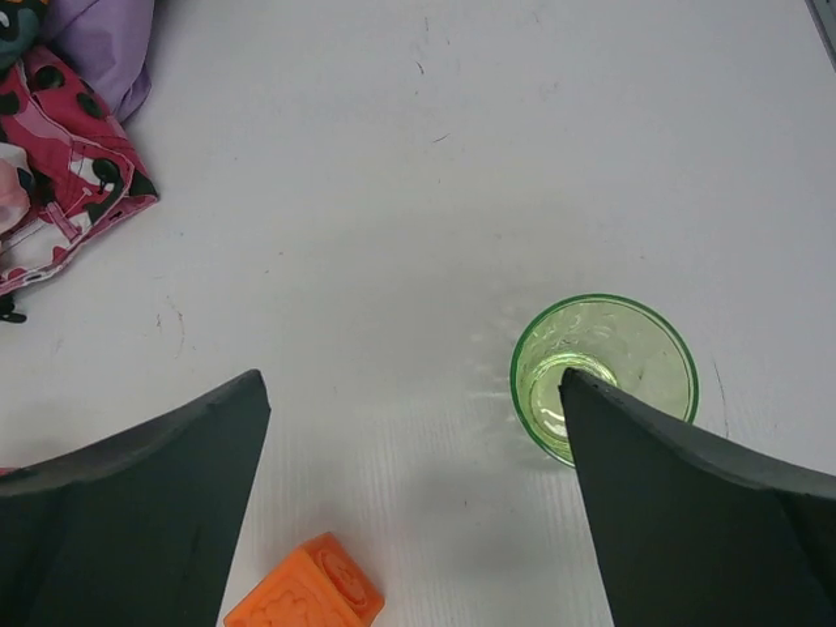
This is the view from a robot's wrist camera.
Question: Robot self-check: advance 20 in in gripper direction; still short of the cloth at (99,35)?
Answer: no

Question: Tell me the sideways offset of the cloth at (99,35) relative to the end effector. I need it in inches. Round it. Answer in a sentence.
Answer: The lateral shift required before the jaws line up with the cloth at (99,35) is 9 in to the left.

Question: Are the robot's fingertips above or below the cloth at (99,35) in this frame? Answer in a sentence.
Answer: The robot's fingertips appear below the cloth at (99,35) in the frame.

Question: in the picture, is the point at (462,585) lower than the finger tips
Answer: Yes.

